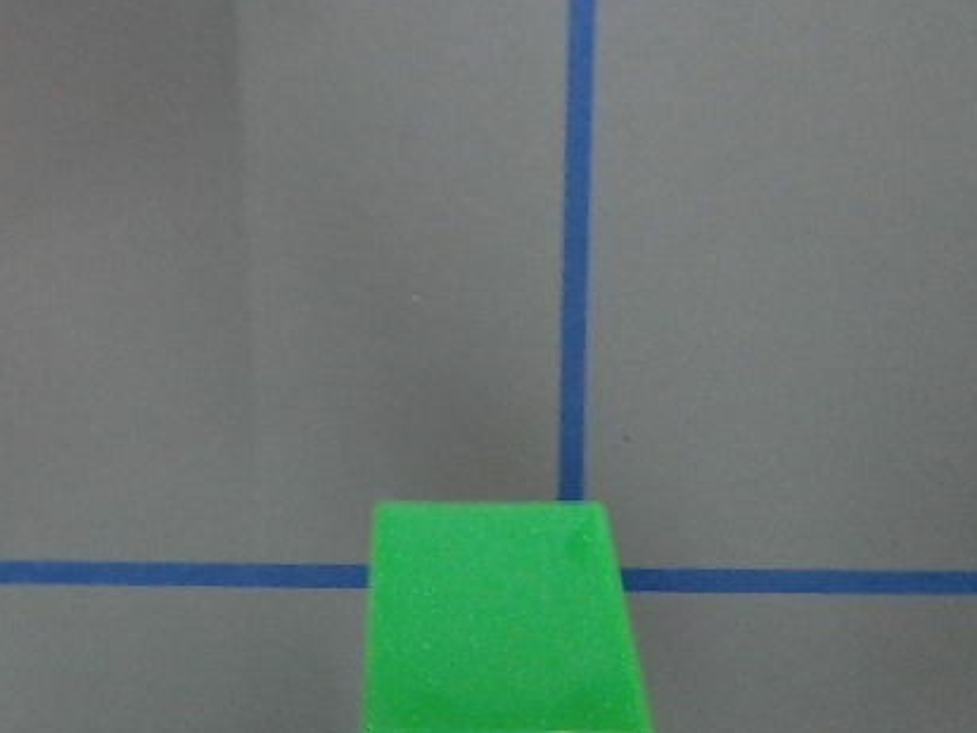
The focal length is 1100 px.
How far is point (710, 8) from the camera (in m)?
0.403
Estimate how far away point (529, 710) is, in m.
0.129
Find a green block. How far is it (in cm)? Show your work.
Location: (501, 653)
Endpoints: (368, 644), (631, 644)
Size in pixels = 631 − 368 = 263 px
Actual size ≈ 3.3 cm
Depth = focal length × actual size / size in pixels = 1100 × 3.3 / 263 = 13.8 cm
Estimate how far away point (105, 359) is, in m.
0.423
